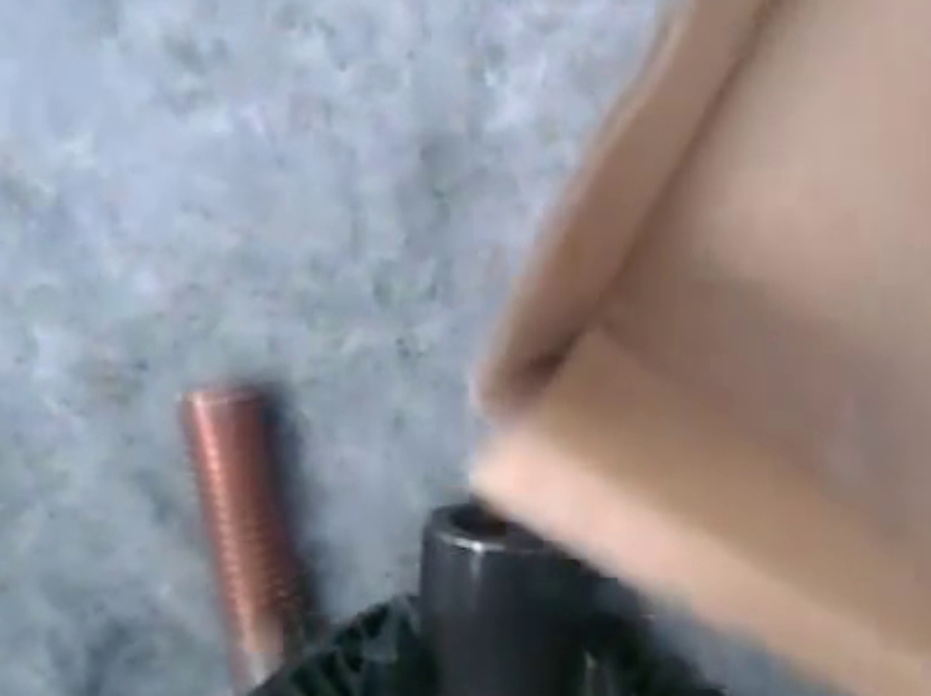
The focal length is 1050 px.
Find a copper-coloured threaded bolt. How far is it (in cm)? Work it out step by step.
Position in the image: (244, 523)
Edge pixels: (210, 543), (295, 526)
Size in pixels = sqrt((295 - 210)**2 + (543 - 526)**2) = 87 px
Real size ~ 1.1 cm
Depth = focal length * real size / size in pixels = 1050 * 1.1 / 87 = 13.3 cm
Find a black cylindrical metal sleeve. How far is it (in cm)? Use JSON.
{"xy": [493, 687], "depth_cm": 11.3}
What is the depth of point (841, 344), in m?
0.123
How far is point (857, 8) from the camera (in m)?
0.115
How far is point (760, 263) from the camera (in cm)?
12.2
